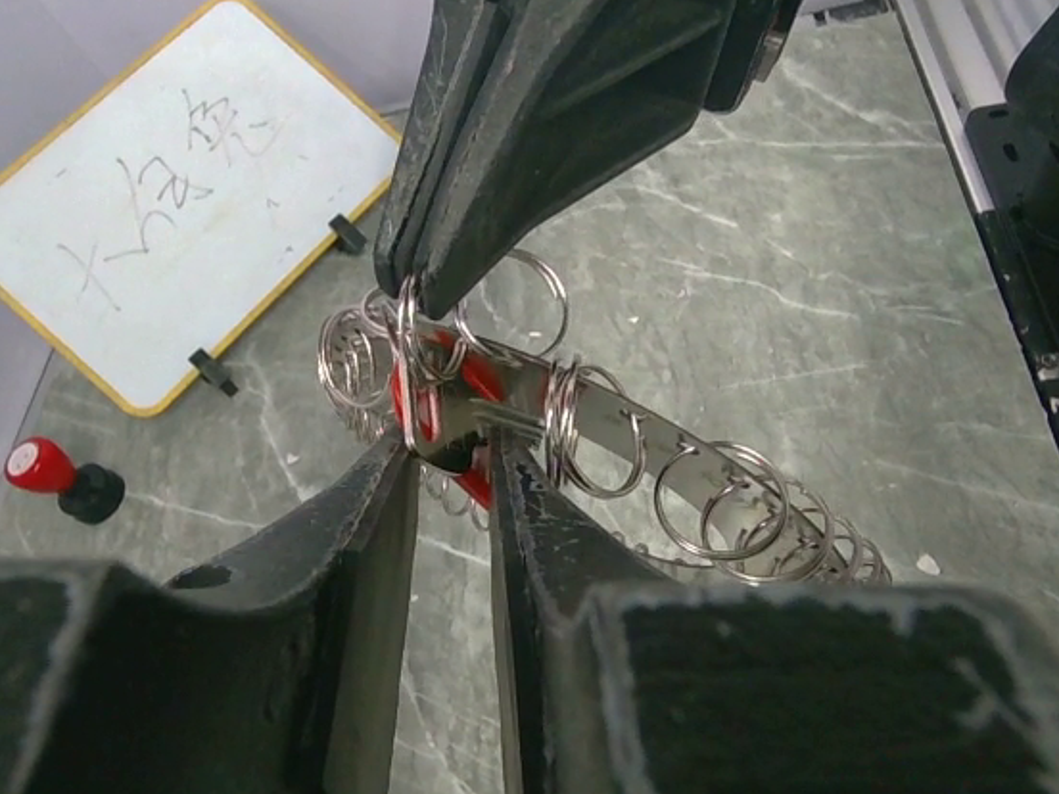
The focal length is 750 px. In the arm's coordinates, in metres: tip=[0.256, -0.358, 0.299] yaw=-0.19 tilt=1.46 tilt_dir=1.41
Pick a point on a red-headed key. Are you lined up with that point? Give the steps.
Red-headed key: at (430, 401)
Spot straight below the gripper: (491, 450)
Gap right in the picture: about -0.005 m
Gap up in the picture: about 0.002 m
Picture right, in the arm's axes = (cos(yaw), sin(yaw)) = (cos(-0.19), sin(-0.19)) = (0.982, -0.189)
Picture up, in the arm's axes = (-sin(yaw), cos(yaw)) = (0.189, 0.982)
Move = gap right * picture right + gap up * picture up = -0.005 * (0.982, -0.189) + 0.002 * (0.189, 0.982) = (-0.005, 0.003) m
Goal = tip + move = (0.256, -0.358) + (-0.005, 0.003) = (0.251, -0.355) m
Length of the move = sqrt((-0.005)^2 + 0.003^2) = 0.006 m
Lined up (within 0.02 m)? 0.006 < 0.02, so yes
